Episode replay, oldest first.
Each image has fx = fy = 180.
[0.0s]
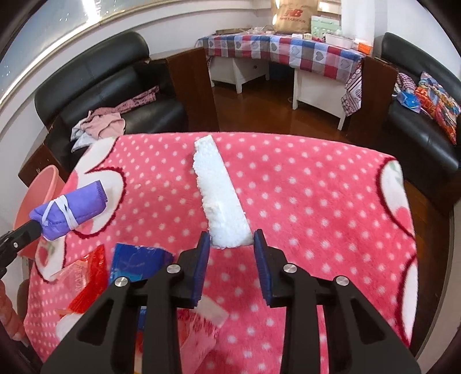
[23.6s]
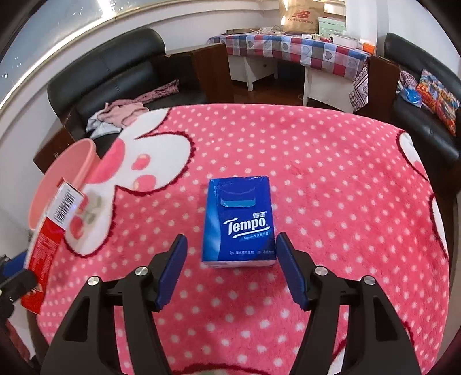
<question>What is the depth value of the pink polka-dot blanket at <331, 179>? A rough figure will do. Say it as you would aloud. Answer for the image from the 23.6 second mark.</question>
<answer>seventeen centimetres</answer>
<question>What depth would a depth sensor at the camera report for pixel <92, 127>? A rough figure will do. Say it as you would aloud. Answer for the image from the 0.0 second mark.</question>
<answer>fifty-eight centimetres</answer>
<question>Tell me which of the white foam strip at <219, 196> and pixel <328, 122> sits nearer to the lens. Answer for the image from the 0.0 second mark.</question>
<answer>the white foam strip at <219, 196></answer>
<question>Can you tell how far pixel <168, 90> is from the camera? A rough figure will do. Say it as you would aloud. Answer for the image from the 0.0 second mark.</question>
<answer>sixty-five centimetres</answer>
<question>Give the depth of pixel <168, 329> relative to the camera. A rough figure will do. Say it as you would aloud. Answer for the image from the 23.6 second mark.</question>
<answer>eleven centimetres</answer>
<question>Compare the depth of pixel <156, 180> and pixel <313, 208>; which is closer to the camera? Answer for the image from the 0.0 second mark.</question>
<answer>pixel <313, 208></answer>
